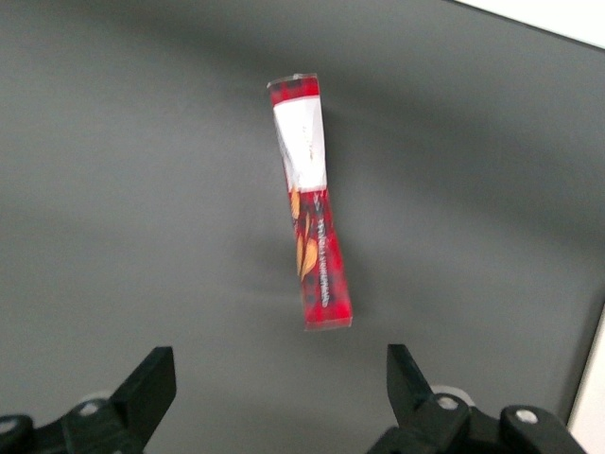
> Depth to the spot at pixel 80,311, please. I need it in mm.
416 mm
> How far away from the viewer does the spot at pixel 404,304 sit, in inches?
16.2 in
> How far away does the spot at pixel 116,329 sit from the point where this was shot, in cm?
41.9 cm
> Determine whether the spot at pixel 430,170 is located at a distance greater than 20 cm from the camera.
yes
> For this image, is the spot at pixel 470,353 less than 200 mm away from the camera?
no
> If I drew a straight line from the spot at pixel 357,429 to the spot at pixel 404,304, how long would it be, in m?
0.161 m
